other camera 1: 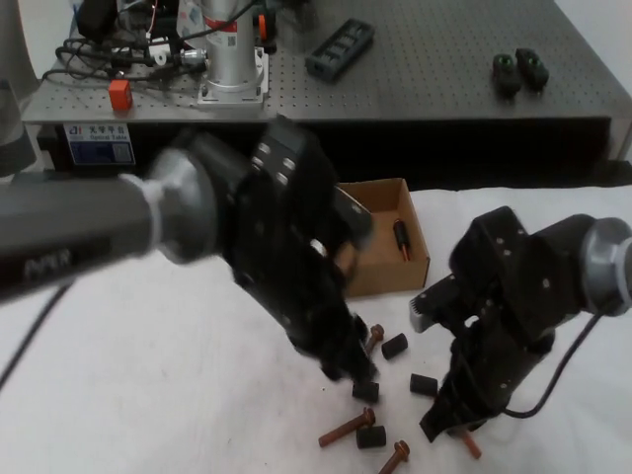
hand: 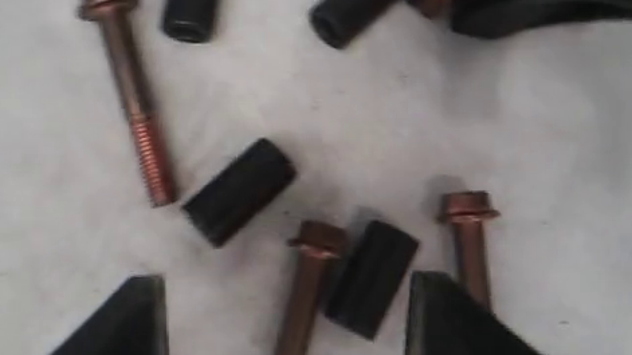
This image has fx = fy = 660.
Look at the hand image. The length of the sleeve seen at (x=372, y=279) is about 3.4cm.
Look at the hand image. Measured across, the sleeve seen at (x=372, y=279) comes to 1.9cm.
